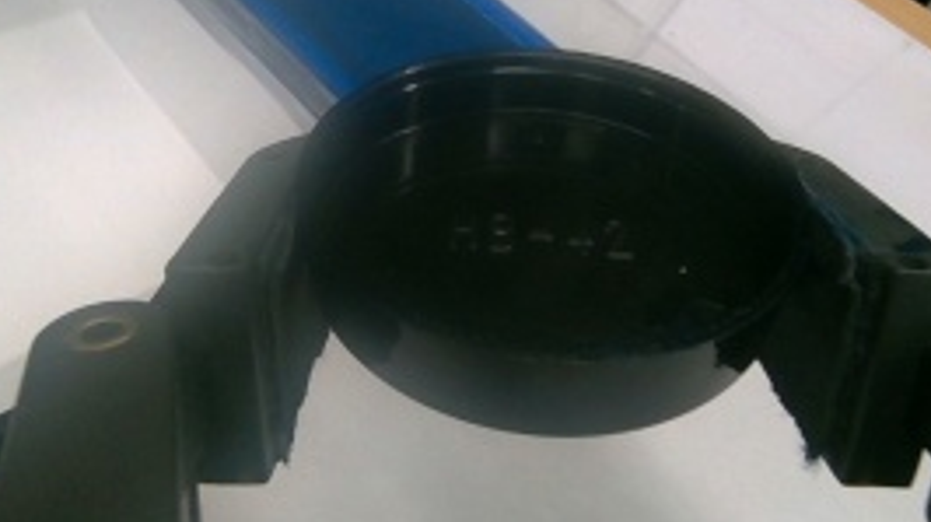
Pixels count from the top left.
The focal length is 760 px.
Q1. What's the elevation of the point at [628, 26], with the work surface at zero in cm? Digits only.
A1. 3.2

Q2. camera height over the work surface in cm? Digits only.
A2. 16.8

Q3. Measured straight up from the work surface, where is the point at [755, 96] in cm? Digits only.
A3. 0.0

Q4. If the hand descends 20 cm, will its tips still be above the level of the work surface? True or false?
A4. false

